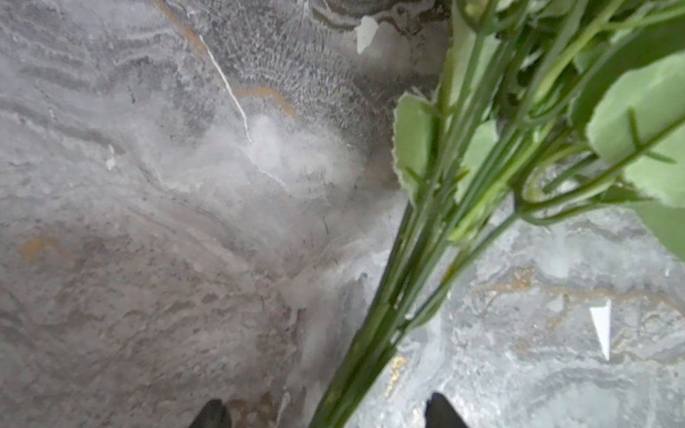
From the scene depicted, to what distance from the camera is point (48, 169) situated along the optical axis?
10.1 centimetres

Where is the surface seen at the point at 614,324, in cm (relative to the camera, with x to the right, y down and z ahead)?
(10.2, 3.8, 15.2)

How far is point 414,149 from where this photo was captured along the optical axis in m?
0.103

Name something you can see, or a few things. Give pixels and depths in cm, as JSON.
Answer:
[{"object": "green stem", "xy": [380, 306], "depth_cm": 9.6}]

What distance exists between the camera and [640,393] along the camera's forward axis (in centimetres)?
15.4

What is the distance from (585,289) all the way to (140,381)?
15.3 centimetres

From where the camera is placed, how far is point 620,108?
100 millimetres

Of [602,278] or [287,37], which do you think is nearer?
[287,37]

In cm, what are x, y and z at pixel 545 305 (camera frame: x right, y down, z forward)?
(7.3, 3.0, 14.4)

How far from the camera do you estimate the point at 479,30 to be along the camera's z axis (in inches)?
3.53

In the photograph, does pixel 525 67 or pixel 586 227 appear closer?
pixel 525 67

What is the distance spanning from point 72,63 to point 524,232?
154mm

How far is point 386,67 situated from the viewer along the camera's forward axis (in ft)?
0.430

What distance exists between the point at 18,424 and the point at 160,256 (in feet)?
0.167

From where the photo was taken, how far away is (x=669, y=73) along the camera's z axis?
0.315 ft

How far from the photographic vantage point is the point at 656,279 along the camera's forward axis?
0.524 feet

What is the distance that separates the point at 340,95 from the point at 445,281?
6.3cm

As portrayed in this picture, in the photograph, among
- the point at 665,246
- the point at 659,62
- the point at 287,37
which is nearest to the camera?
the point at 659,62
